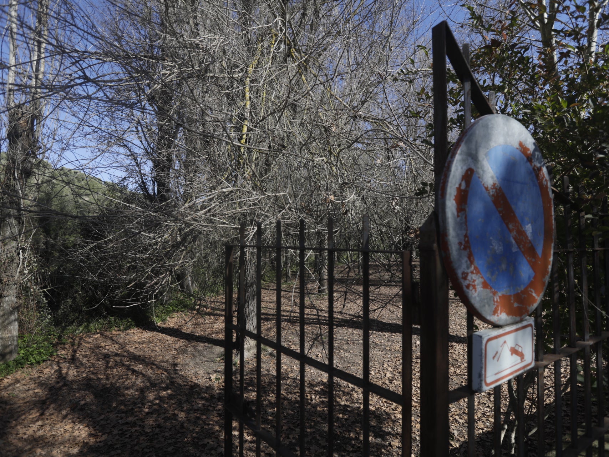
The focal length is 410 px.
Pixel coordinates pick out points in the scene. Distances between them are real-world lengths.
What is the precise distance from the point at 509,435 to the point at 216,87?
5291mm

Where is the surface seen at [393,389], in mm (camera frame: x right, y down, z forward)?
(1479, 2660, 6686)

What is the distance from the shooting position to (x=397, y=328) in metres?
10.9

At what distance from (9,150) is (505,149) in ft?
31.0

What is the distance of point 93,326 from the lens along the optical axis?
11701 millimetres

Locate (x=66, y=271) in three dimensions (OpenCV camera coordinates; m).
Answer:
(-6.38, 1.14, 11.03)

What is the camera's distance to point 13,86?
93.2 inches

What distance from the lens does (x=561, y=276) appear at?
112 inches

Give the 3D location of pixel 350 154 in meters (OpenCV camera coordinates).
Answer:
(0.67, -1.08, 5.90)

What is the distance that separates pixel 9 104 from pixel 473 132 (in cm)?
338

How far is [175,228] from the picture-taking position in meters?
5.79

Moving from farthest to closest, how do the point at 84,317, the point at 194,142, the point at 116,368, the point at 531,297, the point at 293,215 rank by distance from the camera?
the point at 84,317 → the point at 116,368 → the point at 194,142 → the point at 293,215 → the point at 531,297

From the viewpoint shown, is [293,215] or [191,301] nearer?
[293,215]

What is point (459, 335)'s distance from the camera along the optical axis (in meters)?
9.65

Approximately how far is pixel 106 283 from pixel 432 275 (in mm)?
11617

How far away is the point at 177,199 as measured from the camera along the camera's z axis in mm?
6231

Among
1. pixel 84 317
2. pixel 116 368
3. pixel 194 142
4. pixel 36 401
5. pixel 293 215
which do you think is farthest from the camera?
pixel 84 317

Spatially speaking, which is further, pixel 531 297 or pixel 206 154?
pixel 206 154

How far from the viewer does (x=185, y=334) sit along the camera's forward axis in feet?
37.1

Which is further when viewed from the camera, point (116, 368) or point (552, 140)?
point (116, 368)

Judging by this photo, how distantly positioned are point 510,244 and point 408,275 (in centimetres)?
36

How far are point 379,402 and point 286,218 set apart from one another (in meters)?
3.42

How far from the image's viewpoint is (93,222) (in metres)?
9.07
